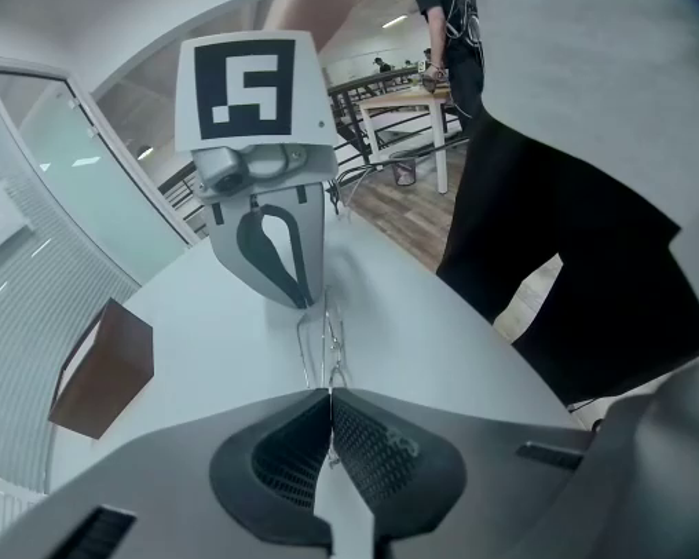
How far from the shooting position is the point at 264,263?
16.3 centimetres

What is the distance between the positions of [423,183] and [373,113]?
173.2cm

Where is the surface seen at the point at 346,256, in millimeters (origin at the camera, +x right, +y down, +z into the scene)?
(-4, -27, 247)

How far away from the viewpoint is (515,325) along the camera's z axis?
78.5 cm

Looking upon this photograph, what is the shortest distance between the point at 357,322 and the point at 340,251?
0.346 feet

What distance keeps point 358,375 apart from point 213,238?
15.4 centimetres

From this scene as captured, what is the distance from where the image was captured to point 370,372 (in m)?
0.15

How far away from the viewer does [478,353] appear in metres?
0.14

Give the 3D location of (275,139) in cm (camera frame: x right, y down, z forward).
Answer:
(-3.9, -7.8, 9.8)

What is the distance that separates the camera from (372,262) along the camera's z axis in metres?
0.23

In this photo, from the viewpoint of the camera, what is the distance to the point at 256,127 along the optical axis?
0.300ft

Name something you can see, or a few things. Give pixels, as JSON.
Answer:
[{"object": "wire", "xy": [322, 340]}, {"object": "person", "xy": [452, 17]}]

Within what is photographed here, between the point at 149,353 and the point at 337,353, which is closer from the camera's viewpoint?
the point at 337,353

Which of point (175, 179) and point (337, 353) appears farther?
point (175, 179)

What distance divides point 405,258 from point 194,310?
313mm

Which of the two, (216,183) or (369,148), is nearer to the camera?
(216,183)

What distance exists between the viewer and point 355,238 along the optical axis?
26.3 centimetres

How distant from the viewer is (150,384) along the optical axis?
0.634ft
